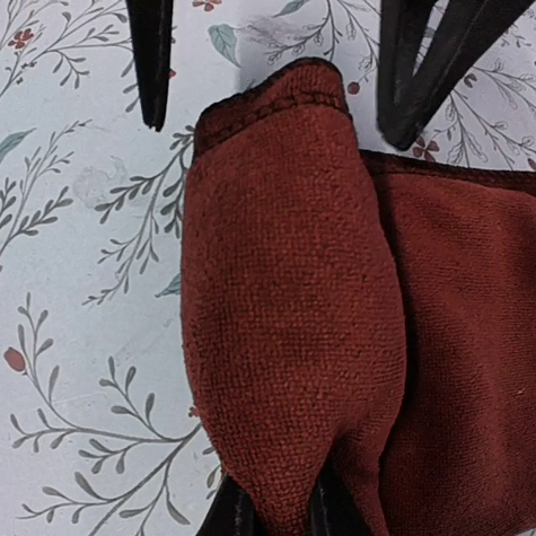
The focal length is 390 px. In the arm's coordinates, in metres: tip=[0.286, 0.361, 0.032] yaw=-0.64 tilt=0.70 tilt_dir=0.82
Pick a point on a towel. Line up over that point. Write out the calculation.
Towel: pixel (383, 316)
Where the gripper would land: (276, 446)
Gap right in the picture ≈ 0.021 m
Gap up in the picture ≈ 0.037 m
Picture right, in the arm's axes = (cos(yaw), sin(yaw)) = (cos(-0.64), sin(-0.64)) = (0.802, -0.597)
Picture up, in the arm's axes = (-sin(yaw), cos(yaw)) = (0.597, 0.802)
Move = gap right × picture right + gap up × picture up = 0.021 × (0.802, -0.597) + 0.037 × (0.597, 0.802) = (0.039, 0.017) m
New position = tip + move = (0.286, 0.361) + (0.039, 0.017) = (0.325, 0.378) m
Length of the move = √(0.039² + 0.017²) = 0.043 m
Lined up before moving (within 0.02 m)? 0.043 ≥ 0.02, so no
